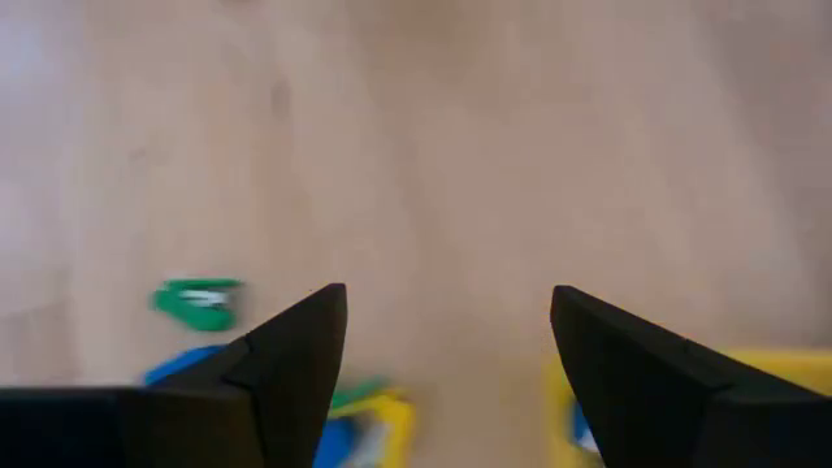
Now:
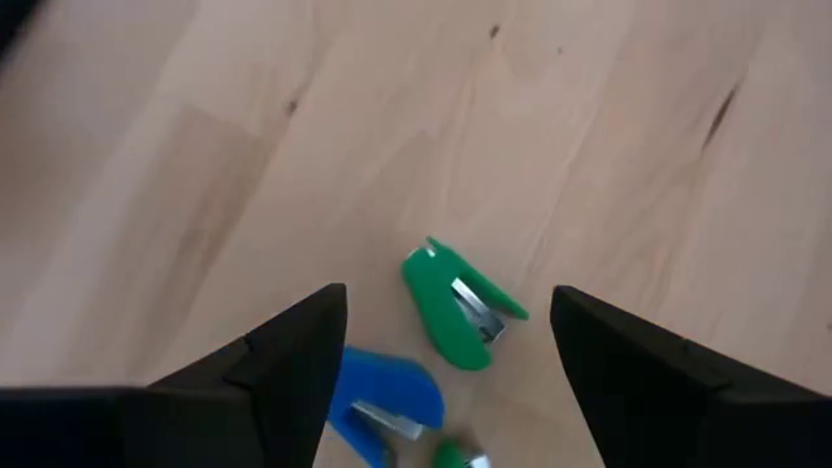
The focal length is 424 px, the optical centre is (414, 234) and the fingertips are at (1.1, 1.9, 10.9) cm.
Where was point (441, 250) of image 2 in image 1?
[172, 283]
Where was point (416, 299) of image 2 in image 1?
[174, 315]
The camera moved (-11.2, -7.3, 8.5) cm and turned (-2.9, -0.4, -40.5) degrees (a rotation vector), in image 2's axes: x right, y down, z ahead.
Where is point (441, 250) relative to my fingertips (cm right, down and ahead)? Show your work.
Match in image 1: (172, 283)
Lens distortion: small
Without the rotation = (172, 283) rotated by (2.9, 0.4, 40.5) degrees = (208, 95)
Shift in x = 208 - 441 = -233 px
Pixels from centre = 208 - 414 = -206 px
Depth = (focal length * move right - pixels from centre * move ahead) / shift = (424 * (-11.2) - (-206) * 8.5) / (-233) = (-4748.8 - (-1751)) / (-233) = -2997.8 / (-233) = 12.9 cm
Right of the camera = (x - centre x) * depth / focal length = (441 - 414) * 12.9 / 424 = 0.8 cm
Down from the camera = (y - centre y) * depth / focal length = (250 - 234) * 12.9 / 424 = 0.5 cm
From the fingertips = (right, down, depth) - fingertips = (0.8, 0.5, 12.9) - (1.1, 1.9, 10.9) = (-0.3, -1.4, 2.0) cm
Is that point where the fingertips would close? no
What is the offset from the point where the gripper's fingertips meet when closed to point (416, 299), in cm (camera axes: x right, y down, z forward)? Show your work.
Match in image 1: (174, 315)
Lens distortion: small
Without the rotation = (174, 315) rotated by (2.9, 0.4, 40.5) degrees = (189, 121)
Shift in x = 189 - 416 = -227 px
Pixels from centre = 189 - 414 = -225 px
Depth = (focal length * move right - pixels from centre * move ahead) / shift = (424 * (-11.2) - (-225) * 8.5) / (-227) = (-4748.8 - (-1912.5)) / (-227) = -2836.3 / (-227) = 12.5 cm
Right of the camera = (x - centre x) * depth / focal length = (416 - 414) * 12.5 / 424 = 0.1 cm
Down from the camera = (y - centre y) * depth / focal length = (299 - 234) * 12.5 / 424 = 1.9 cm
From the fingertips = (right, down, depth) - fingertips = (0.1, 1.9, 12.5) - (1.1, 1.9, 10.9) = (-1.0, 0.0, 1.6) cm
Is that point where the fingertips would close? maybe
